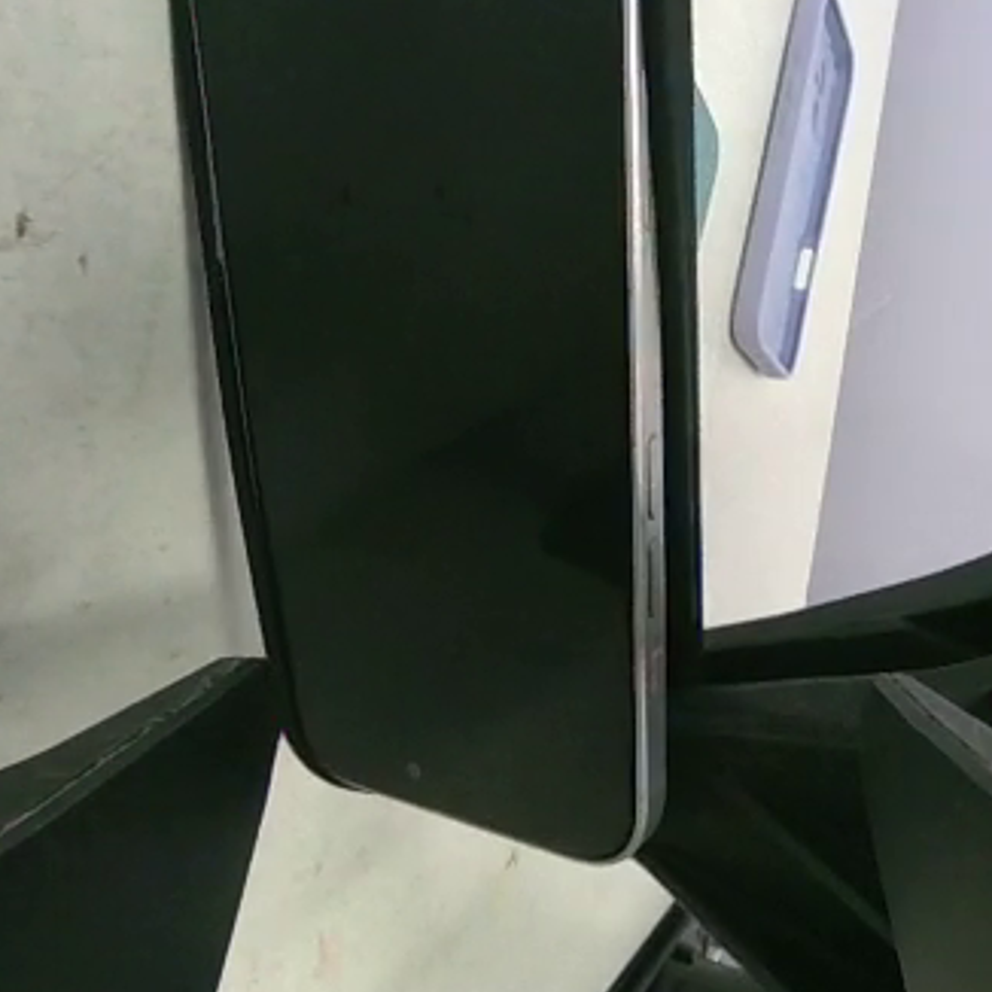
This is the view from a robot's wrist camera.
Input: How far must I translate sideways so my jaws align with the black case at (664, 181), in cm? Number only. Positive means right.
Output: +1.2
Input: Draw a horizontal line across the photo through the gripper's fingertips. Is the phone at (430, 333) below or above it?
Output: above
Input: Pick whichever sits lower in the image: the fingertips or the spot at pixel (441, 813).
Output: the spot at pixel (441, 813)
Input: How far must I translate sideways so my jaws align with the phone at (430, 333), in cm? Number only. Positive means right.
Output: -2.0
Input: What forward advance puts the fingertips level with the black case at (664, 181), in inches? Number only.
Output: 1.9
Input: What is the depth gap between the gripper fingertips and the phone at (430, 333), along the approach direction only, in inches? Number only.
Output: 1.9
